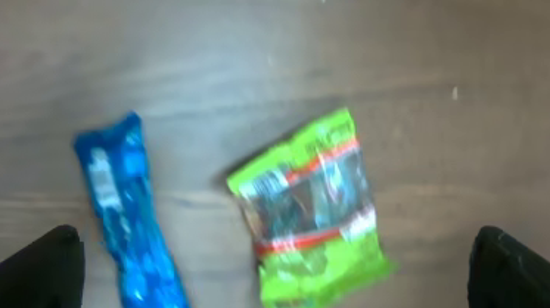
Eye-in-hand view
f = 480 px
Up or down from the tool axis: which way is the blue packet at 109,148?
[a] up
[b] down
b
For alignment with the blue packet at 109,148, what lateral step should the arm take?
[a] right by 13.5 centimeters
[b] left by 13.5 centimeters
b
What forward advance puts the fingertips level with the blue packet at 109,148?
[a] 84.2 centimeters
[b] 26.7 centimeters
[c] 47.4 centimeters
b
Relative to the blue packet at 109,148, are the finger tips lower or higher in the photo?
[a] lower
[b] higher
a
